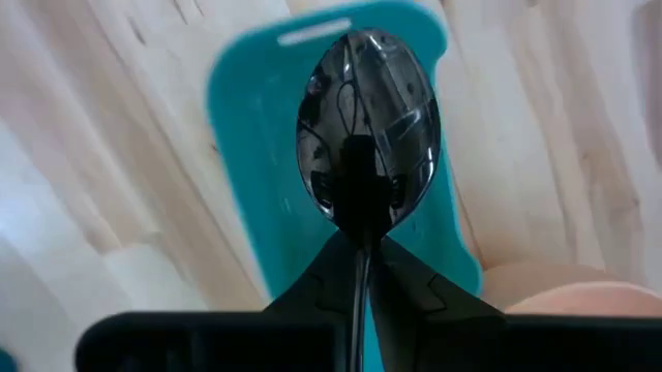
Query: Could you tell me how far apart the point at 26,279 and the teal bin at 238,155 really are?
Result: 18.4 cm
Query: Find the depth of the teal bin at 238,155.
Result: 15.6 cm
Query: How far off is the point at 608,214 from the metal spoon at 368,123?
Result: 22.9 cm
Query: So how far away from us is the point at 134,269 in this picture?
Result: 22.0 cm
